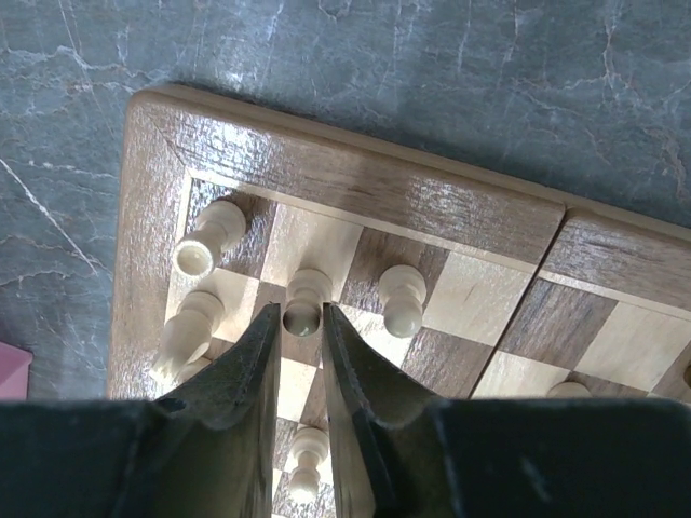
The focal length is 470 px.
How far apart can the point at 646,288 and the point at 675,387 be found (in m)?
0.045

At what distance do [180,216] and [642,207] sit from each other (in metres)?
0.164

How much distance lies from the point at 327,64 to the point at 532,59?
6.7cm

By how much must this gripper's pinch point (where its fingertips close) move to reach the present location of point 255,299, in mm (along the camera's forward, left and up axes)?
(21, 19, 3)

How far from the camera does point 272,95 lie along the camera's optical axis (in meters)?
0.163

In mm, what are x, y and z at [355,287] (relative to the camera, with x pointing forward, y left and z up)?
(165, -3, -10)

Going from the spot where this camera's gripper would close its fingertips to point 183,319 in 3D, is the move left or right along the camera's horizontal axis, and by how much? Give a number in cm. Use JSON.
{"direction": "left", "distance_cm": 4.0}

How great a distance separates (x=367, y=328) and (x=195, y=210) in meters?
0.074

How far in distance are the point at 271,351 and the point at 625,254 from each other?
0.389 feet

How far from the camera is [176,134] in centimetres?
14.6

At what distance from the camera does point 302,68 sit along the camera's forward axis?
0.159 meters

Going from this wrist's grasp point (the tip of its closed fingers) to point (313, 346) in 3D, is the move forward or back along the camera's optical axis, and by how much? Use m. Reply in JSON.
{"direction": "forward", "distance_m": 0.028}

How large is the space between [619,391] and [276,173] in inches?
5.76

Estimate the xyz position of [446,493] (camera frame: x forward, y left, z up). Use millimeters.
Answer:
(31, -7, -16)

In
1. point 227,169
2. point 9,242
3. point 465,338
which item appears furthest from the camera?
point 9,242

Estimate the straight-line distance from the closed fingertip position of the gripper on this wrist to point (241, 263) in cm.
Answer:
3.2

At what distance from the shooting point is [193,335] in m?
0.150

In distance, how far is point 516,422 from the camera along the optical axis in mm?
34

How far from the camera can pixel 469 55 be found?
15.6cm

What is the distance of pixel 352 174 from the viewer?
148 mm

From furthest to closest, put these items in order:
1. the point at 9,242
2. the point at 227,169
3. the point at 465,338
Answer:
the point at 9,242
the point at 465,338
the point at 227,169

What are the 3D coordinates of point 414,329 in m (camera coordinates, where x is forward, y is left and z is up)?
(0.140, -0.020, -0.021)

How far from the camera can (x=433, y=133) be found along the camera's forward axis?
0.546 ft

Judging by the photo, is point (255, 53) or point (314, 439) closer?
point (255, 53)

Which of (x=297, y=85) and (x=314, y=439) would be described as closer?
(x=297, y=85)

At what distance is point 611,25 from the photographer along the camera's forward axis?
150 millimetres

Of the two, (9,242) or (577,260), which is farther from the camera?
(9,242)
